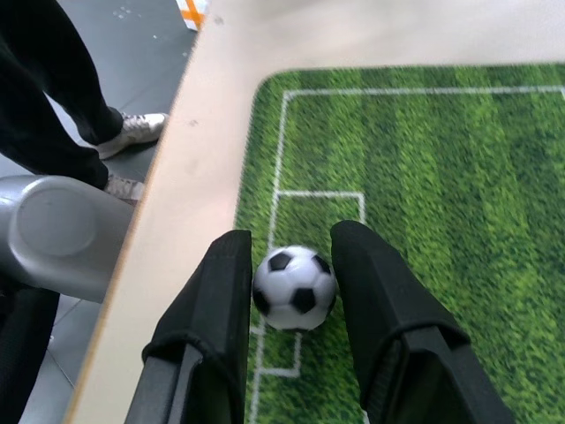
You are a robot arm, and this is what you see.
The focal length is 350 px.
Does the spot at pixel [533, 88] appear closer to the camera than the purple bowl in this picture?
I can't spot any purple bowl.
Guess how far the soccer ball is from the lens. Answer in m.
around 0.082 m
